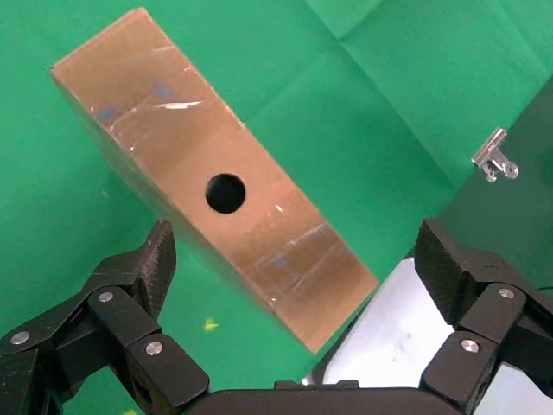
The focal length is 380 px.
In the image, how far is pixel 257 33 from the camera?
0.438 meters

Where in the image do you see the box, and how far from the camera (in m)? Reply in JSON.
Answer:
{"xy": [198, 173], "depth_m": 0.180}

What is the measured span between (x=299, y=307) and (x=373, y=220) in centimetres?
32.8

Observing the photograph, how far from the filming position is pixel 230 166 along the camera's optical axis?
0.184 meters

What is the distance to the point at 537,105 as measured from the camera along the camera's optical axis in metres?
0.644

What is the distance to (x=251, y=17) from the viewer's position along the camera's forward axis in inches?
17.15

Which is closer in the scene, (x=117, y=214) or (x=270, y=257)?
(x=270, y=257)

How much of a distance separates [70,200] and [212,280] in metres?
0.170

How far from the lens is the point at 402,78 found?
51.6 centimetres

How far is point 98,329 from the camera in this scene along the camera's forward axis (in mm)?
100

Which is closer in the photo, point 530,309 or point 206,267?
point 530,309

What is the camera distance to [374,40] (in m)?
0.500

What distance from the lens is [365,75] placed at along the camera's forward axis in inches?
19.48

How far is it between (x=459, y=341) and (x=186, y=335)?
373mm

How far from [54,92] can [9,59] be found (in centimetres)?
4.6

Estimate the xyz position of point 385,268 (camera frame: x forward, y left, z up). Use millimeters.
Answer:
(504, -146, -82)

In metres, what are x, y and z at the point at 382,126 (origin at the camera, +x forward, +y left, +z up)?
(0.503, -0.140, 0.107)

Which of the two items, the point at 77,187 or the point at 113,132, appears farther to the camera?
the point at 77,187
